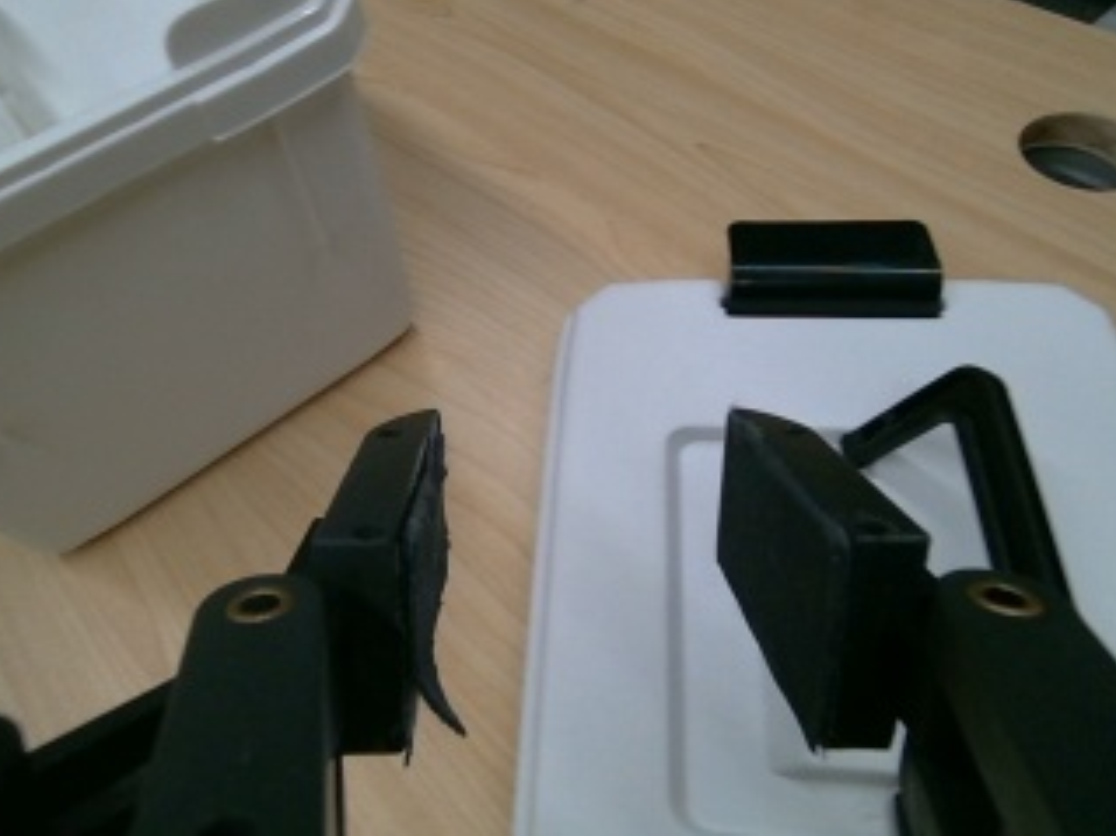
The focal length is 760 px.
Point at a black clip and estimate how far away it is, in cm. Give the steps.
Location: (830, 267)
Endpoints: (729, 269), (939, 269)
Span in the image = 939 − 729 = 210 px
Actual span ≈ 6.5 cm
Distance from the camera = focal length × actual span / span in the image = 760 × 6.5 / 210 = 23.5 cm
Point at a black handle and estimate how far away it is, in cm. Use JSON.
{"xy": [988, 431], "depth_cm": 17.6}
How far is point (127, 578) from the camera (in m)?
0.25
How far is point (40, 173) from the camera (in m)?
0.16
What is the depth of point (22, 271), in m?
0.18
